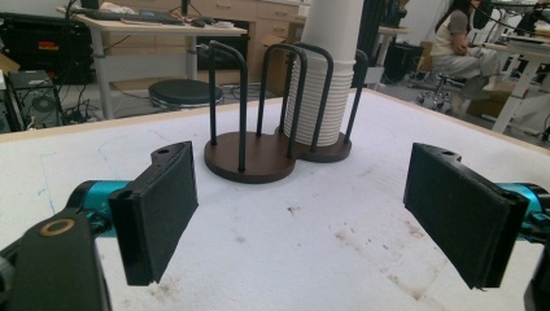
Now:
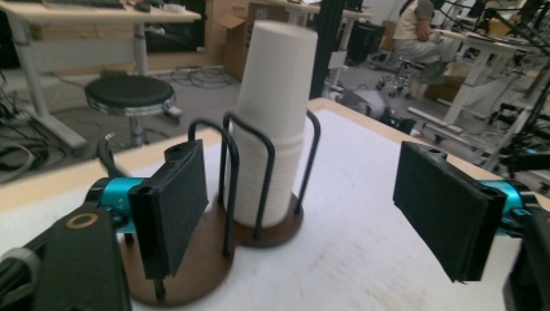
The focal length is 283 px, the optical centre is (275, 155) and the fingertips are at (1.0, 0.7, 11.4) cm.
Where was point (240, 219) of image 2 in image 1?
[300, 138]
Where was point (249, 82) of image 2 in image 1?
[313, 17]
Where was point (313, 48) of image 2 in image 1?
out of view
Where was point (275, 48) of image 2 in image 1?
out of view
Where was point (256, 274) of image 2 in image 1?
[314, 174]
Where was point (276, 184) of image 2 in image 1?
[332, 102]
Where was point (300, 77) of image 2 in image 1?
[353, 10]
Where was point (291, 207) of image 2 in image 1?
[340, 139]
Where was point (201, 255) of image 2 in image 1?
[269, 155]
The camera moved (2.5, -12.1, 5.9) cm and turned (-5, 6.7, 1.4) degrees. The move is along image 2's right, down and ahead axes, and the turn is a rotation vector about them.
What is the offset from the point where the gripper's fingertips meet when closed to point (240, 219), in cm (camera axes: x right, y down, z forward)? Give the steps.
Match in image 1: (300, 138)
Lens distortion: small
Without the rotation = (300, 138) rotated by (5, -6.7, -1.4) degrees = (266, 113)
Parallax in y = 113 − 219 = -106 px
Pixels from centre = 113 − 155 = -42 px
Depth = (focal length × move down − pixels from centre × move ahead) / parallax = (283 × (-12.1) − (-42) × 5.9) / (-106) = (-3424.3 − (-247.8)) / (-106) = -3176.5 / (-106) = 30.0 cm
Right of the camera = (x − centre x) × depth / focal length = (240 − 275) × 30.0 / 283 = -3.7 cm
Down from the camera = (y − centre y) × depth / focal length = (219 − 155) × 30.0 / 283 = 6.8 cm
Offset = (right, down, depth) − fingertips = (-3.7, 6.8, 30.0) − (1.0, 0.7, 11.4) = (-4.7, 6.1, 18.6) cm
Between the fingers? no
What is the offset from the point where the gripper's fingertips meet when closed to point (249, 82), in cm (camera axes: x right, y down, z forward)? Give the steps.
Match in image 1: (313, 17)
Lens distortion: small
Without the rotation = (313, 17) rotated by (5, -6.7, -1.4) degrees = (277, -14)
Parallax in y = -14 − 82 = -96 px
Pixels from centre = -14 − 155 = -169 px
Depth = (focal length × move down − pixels from centre × move ahead) / parallax = (283 × (-12.1) − (-169) × 5.9) / (-96) = (-3424.3 − (-997.1)) / (-96) = -2427.2 / (-96) = 25.3 cm
Right of the camera = (x − centre x) × depth / focal length = (249 − 275) × 25.3 / 283 = -2.3 cm
Down from the camera = (y − centre y) × depth / focal length = (82 − 155) × 25.3 / 283 = -6.5 cm
Offset = (right, down, depth) − fingertips = (-2.3, -6.5, 25.3) − (1.0, 0.7, 11.4) = (-3.3, -7.2, 13.9) cm
Between the fingers? no
